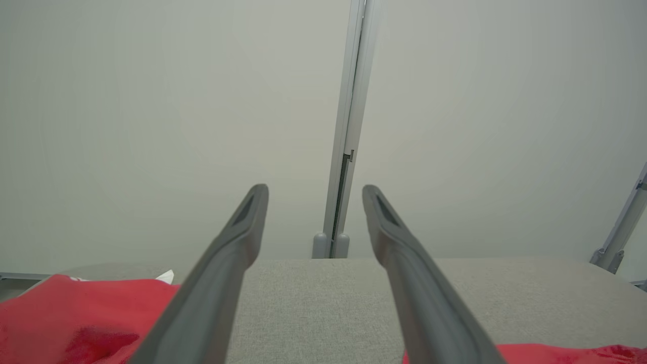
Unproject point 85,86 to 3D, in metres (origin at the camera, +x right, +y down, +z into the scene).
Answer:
(-0.544, -0.208, 0.540)

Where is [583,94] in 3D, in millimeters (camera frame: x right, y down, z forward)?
(747, -240, 679)

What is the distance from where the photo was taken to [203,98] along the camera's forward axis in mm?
580

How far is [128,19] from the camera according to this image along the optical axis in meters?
0.508

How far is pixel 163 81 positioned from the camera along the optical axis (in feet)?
1.828

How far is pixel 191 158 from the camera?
0.623m

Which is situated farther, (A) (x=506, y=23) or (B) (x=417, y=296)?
(A) (x=506, y=23)

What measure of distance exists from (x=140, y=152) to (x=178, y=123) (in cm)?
12.5

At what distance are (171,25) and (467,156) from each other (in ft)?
2.671

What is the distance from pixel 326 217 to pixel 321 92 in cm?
34.4

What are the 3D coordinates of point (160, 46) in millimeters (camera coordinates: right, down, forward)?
(-360, -289, 533)

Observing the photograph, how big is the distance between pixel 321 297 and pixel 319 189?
36.2 centimetres

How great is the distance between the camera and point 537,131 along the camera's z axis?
704mm

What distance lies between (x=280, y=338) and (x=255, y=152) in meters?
0.448

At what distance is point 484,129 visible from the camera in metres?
0.687

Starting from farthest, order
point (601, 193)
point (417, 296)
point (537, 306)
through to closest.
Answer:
point (601, 193)
point (537, 306)
point (417, 296)

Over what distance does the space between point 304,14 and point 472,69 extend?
44.3cm

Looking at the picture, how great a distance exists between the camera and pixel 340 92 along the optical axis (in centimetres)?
61.4

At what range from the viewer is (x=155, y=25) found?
0.519 meters

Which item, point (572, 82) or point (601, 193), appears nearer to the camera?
point (572, 82)

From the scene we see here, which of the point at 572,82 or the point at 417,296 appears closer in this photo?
the point at 417,296

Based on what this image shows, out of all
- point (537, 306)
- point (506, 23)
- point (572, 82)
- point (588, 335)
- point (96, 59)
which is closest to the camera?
point (588, 335)

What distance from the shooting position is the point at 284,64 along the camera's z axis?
57.7 cm
